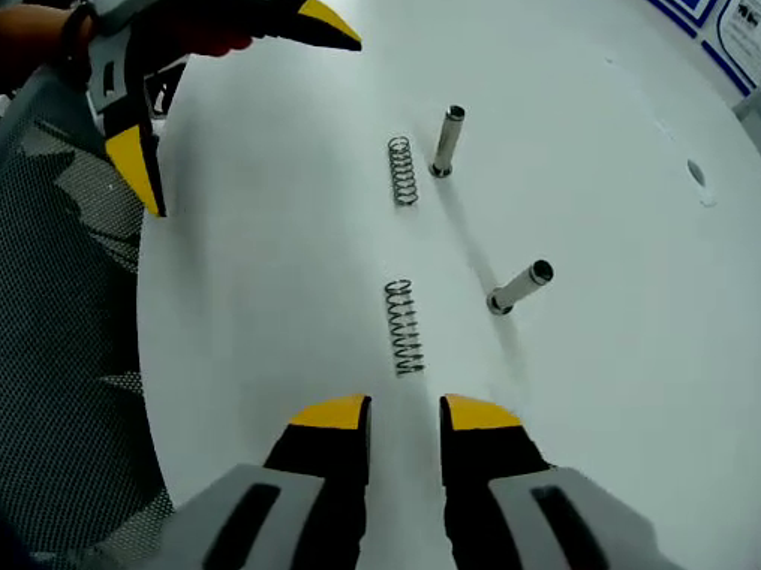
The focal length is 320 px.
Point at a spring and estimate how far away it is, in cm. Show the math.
Pixel: (402, 313)
Opposite edges: (397, 280), (410, 373)
Size in pixels = sqrt((410 - 397)^2 + (373 - 280)^2) = 94 px
Real size: about 5.4 cm
Depth = focal length * real size / size in pixels = 320 * 5.4 / 94 = 18.4 cm
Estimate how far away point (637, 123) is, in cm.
28.0
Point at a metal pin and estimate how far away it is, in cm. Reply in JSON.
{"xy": [441, 166], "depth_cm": 20.9}
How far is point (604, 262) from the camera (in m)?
0.200
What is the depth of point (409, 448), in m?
0.145
